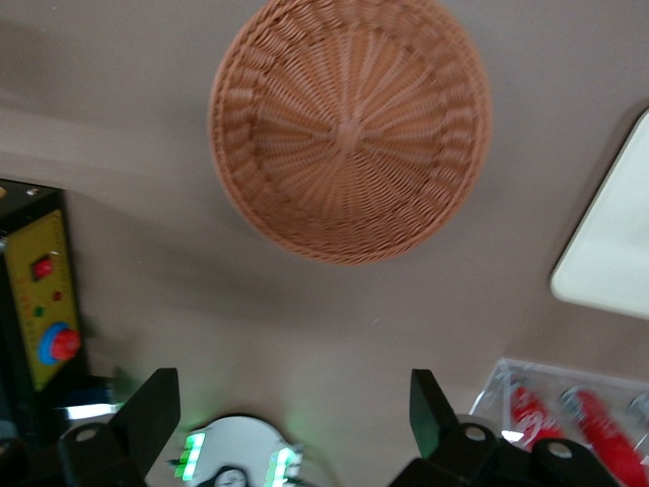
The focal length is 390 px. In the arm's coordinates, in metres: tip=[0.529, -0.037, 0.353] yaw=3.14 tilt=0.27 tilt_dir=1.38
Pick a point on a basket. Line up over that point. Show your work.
Basket: pixel (350, 122)
Going straight down, the gripper lands at: (329, 172)
Error right in the picture ≈ 0.024 m
Error up in the picture ≈ 0.058 m
Picture right, in the arm's axes = (cos(yaw), sin(yaw)) = (cos(3.14), sin(3.14)) = (-1.000, 0.002)
Picture up, in the arm's axes = (-sin(yaw), cos(yaw)) = (-0.002, -1.000)
Move = error right × picture right + error up × picture up = 0.024 × (-1.000, 0.002) + 0.058 × (-0.002, -1.000) = (-0.024, -0.058) m
Goal = tip + move = (0.529, -0.037) + (-0.024, -0.058) = (0.505, -0.095) m
Length of the move = √((-0.024)² + (-0.058)²) = 0.063 m
Lined up already (within 0.02 m)? 0.063 ≥ 0.02, so no
